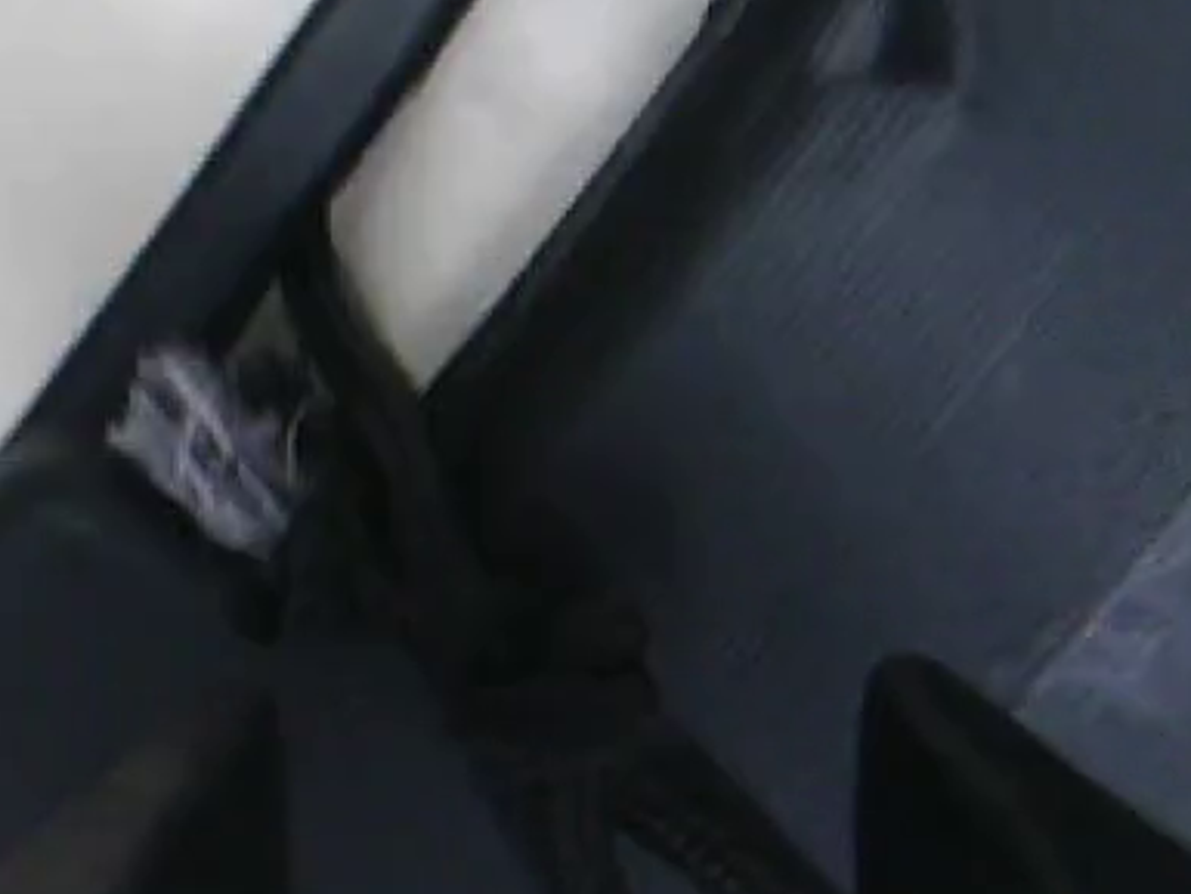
How far should the jaws open to grab the frayed tuft?
1.3cm
Compute the depth of the frayed tuft in camera coordinates.
A. 15.9cm
B. 7.4cm
A
What's the physical length of the frayed tuft?
2.2cm
